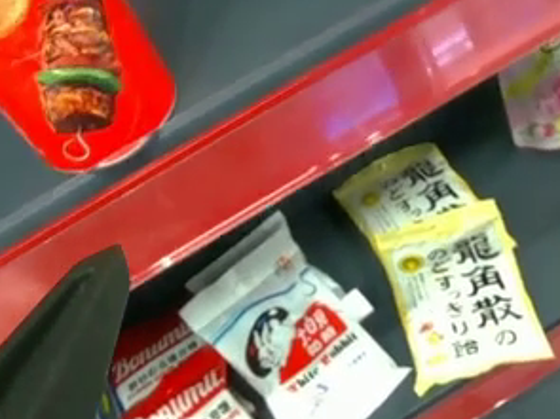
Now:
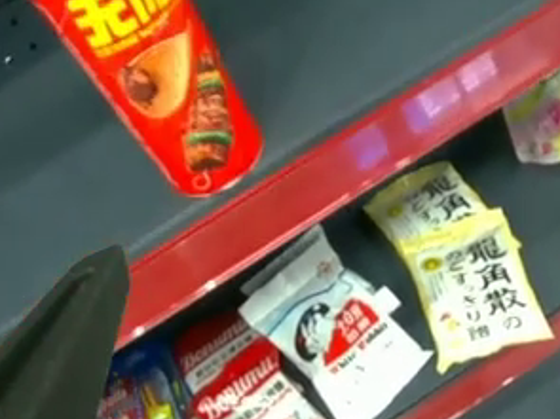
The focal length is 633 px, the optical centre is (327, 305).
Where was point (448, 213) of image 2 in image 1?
[432, 203]
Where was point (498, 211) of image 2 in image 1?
[490, 203]
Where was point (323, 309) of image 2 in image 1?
[281, 315]
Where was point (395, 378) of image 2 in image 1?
[365, 400]
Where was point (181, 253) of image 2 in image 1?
[44, 255]
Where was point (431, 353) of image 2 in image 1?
[408, 371]
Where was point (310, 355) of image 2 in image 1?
[263, 370]
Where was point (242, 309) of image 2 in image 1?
[183, 311]
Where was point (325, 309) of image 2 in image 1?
[283, 315]
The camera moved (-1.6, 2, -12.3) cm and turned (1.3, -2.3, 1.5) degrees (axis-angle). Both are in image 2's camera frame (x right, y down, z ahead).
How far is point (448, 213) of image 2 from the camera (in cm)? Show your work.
Same point in image 1: (432, 203)
Lens distortion: small
Without the rotation = (432, 203) rotated by (-1.3, 2.3, -1.5) degrees = (455, 214)
Disparity in x = 455 - 448 = 7 px, too small to triangulate
Depth by eye ≈ 81.8 cm
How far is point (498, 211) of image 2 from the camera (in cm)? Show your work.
Same point in image 1: (490, 203)
Lens distortion: small
Without the rotation = (490, 203) rotated by (-1.3, 2.3, -1.5) degrees = (514, 212)
Disparity in x = 514 - 498 = 16 px
Pixels from centre = 514 - 327 = 187 px
Depth = (focal length · move right - pixels from centre · move ahead) / disparity = (633 · (-1.6) - 187 · (-12.3)) / 16 = (-1012.8 - (-2300.1)) / 16 = 1287.3 / 16 = 80.5 cm
